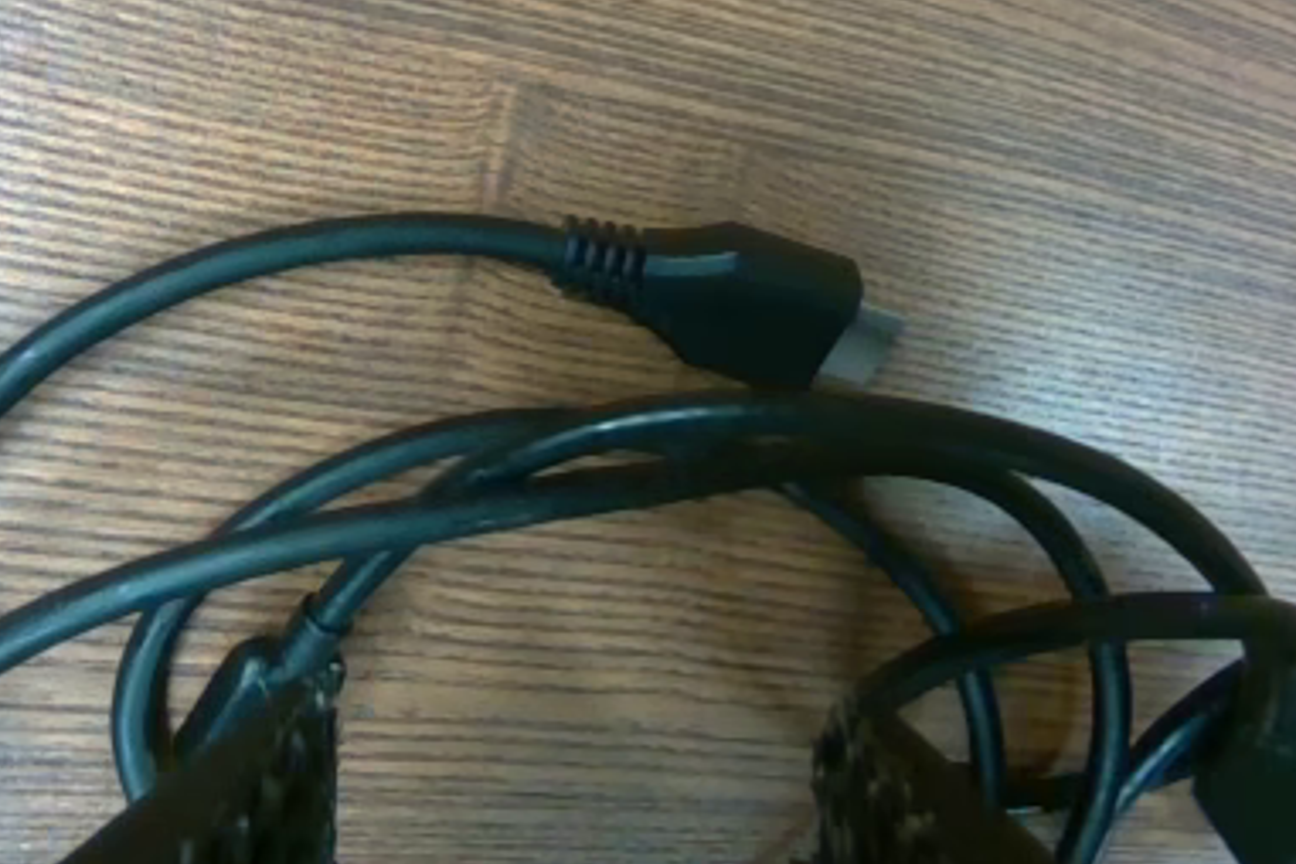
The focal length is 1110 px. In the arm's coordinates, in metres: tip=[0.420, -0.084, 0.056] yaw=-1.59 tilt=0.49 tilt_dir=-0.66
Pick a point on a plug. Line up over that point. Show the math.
Plug: pixel (746, 297)
Going straight down, the gripper lands at: (444, 555)
Offset right in the picture ≈ 0.040 m
Offset up in the picture ≈ 0.038 m
Picture right, in the arm's axes = (cos(yaw), sin(yaw)) = (cos(-1.59), sin(-1.59)) = (-0.019, -1.000)
Picture up, in the arm's axes = (-sin(yaw), cos(yaw)) = (1.000, -0.019)
Move = offset right · picture right + offset up · picture up = 0.040 · (-0.019, -1.000) + 0.038 · (1.000, -0.019) = (0.037, -0.041) m
New position = tip + move = (0.420, -0.084) + (0.037, -0.041) = (0.457, -0.125) m
Length of the move = √(0.037² + (-0.041)²) = 0.055 m
Lined up already (within 0.02 m)? 0.055 ≥ 0.02, so no
